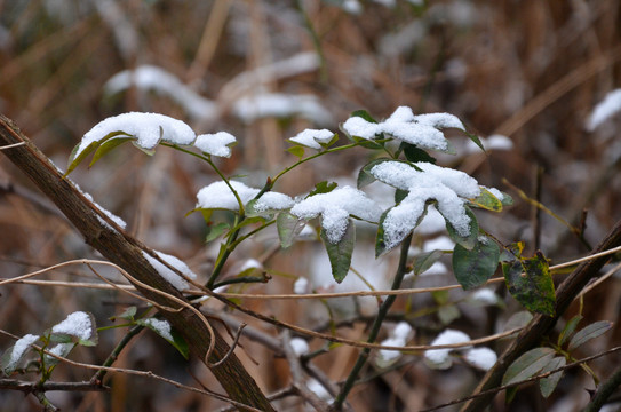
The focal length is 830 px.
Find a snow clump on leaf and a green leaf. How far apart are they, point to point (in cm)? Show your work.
Snow clump on leaf: pixel (407, 128), depth ≈ 50.2 cm
Green leaf: pixel (531, 284), depth ≈ 48.9 cm
Offset across the image ≈ 11.7 cm
Depth offset = 50.2 − 48.9 = 1.3 cm
Straight-line distance = √(offset across the image² + depth offset²) = √(11.7² + 1.3²) = 11.8 cm
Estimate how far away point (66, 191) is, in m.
0.515
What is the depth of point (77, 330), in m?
0.533
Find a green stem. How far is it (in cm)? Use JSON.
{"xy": [116, 354], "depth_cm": 53.4}
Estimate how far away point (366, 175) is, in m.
0.501
